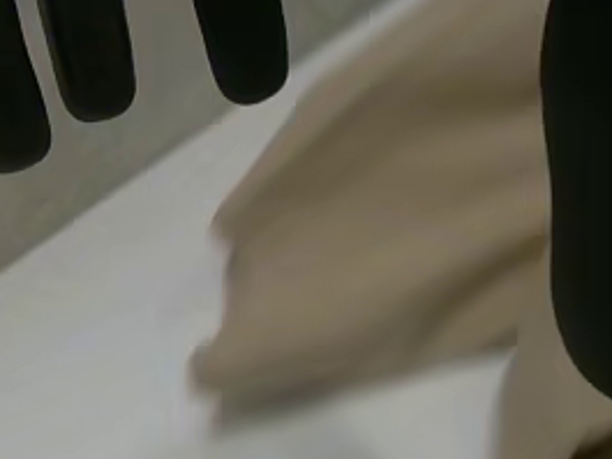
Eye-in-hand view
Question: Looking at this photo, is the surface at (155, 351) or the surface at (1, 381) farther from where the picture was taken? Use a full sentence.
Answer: Out of the surface at (155, 351) and the surface at (1, 381), the one further from the camera is the surface at (1, 381).

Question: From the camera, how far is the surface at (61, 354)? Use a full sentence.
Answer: The distance from the camera to the surface at (61, 354) comes out to 48.5 cm.

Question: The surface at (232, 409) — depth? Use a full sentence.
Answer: Along the camera's viewing axis, the surface at (232, 409) is 35.0 cm out.

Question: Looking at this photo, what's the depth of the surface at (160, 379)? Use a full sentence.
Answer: From the lens, the surface at (160, 379) is about 40.0 cm away.

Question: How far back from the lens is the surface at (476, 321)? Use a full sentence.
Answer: Seen from the camera, the surface at (476, 321) lies at a depth of 31.8 cm.

